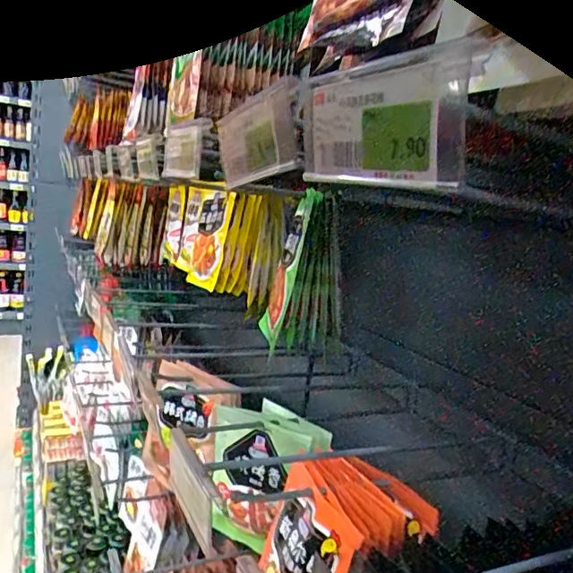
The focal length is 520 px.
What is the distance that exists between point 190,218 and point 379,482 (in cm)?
54.8

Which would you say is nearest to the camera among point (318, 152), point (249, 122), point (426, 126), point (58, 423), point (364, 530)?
point (426, 126)

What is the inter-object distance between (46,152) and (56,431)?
81.4 centimetres

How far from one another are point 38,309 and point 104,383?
0.628 metres

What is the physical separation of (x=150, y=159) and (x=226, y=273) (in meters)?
0.220

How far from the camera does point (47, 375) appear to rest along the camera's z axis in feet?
5.426

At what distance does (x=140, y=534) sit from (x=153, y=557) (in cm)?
5.8

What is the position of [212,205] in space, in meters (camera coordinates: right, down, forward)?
(-0.107, -0.117, 0.757)

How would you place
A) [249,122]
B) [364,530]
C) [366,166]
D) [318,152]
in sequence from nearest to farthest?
[366,166] → [318,152] → [249,122] → [364,530]

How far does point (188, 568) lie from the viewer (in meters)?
0.680

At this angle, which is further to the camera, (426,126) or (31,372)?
(31,372)

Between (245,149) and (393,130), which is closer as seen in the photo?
(393,130)

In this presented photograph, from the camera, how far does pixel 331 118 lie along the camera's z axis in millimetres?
222

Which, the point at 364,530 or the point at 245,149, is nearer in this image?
the point at 245,149

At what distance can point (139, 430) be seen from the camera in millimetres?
1049

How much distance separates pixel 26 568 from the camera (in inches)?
46.20

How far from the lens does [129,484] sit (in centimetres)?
98.4

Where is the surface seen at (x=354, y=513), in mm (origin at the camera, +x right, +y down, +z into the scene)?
(54, 179, 414)

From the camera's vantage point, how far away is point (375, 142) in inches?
7.76

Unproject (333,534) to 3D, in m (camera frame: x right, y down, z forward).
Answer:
(0.037, 0.193, 0.409)

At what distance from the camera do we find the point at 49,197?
62.92 inches

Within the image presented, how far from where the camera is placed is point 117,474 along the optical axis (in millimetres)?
1031

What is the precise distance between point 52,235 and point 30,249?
0.300ft
